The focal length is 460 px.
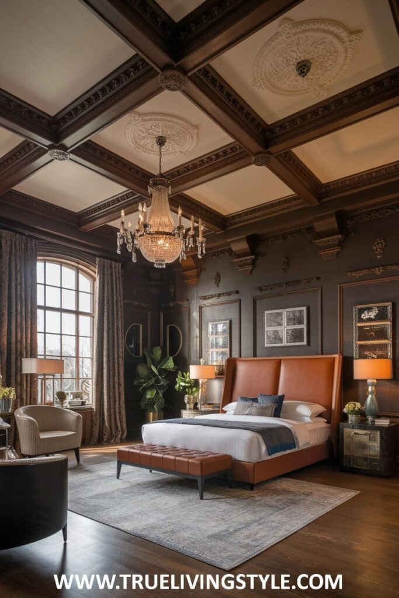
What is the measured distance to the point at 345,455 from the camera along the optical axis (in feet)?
18.7

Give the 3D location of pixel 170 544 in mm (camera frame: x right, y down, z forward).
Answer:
(-209, 1762, 3270)

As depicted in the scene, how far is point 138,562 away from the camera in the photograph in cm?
299

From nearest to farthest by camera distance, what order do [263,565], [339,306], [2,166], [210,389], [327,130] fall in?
1. [263,565]
2. [327,130]
3. [2,166]
4. [339,306]
5. [210,389]

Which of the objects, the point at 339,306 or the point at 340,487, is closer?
the point at 340,487

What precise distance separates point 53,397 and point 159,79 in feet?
17.8

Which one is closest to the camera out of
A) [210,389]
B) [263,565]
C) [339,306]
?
[263,565]

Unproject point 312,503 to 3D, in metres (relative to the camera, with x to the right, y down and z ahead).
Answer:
(1.07, 1.92, 4.29)

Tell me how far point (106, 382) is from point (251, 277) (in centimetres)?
303

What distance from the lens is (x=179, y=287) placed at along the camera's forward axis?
28.9 ft

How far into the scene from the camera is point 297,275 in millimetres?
7109

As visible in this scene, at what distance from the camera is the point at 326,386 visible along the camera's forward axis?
249 inches

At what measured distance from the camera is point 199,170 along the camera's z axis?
5.54 metres

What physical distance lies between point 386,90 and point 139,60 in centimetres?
214

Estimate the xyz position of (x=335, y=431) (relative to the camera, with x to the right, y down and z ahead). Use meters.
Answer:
(1.82, 1.77, 6.10)

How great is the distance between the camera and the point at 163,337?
897cm

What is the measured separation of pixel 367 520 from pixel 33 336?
5.00 m

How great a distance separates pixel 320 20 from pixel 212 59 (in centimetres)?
82

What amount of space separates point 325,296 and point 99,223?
3632 millimetres

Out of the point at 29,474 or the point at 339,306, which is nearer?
the point at 29,474

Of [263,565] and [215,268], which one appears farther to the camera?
[215,268]

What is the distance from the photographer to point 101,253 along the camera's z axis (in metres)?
8.03

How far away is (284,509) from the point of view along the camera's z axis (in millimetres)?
4094
